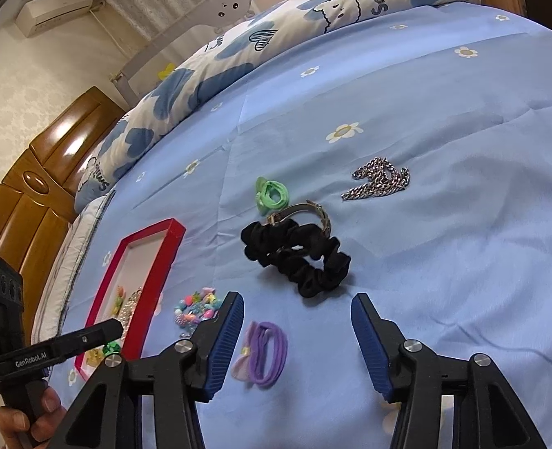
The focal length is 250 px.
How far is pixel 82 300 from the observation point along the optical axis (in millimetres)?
493

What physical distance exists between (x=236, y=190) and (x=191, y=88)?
25.38 inches

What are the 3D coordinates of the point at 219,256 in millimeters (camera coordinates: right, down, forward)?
(-66, 37, 286)

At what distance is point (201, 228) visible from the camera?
1.122ft

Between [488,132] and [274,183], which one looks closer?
[488,132]

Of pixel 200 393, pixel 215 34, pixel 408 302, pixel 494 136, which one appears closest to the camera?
pixel 200 393

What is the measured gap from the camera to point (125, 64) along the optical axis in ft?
4.138

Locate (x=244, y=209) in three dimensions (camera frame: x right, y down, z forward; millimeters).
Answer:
(-39, -19, 310)

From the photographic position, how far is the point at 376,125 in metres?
0.272

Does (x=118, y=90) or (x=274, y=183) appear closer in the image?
(x=274, y=183)

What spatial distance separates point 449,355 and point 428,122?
24.1cm

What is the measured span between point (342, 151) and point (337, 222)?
10.1 cm

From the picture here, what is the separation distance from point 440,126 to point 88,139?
171.0cm

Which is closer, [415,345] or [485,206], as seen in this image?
[415,345]

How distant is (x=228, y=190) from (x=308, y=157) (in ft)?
0.412

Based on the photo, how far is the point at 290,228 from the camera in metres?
0.182

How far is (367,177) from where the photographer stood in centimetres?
23.5

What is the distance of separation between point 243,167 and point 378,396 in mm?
337

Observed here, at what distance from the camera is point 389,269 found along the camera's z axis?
0.167m

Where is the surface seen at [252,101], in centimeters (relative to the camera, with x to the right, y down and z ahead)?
(-5.9, -29.4, 55.1)

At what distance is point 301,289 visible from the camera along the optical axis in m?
0.186

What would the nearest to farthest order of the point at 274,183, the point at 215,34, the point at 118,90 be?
1. the point at 274,183
2. the point at 215,34
3. the point at 118,90

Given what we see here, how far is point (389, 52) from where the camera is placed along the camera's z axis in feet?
1.265
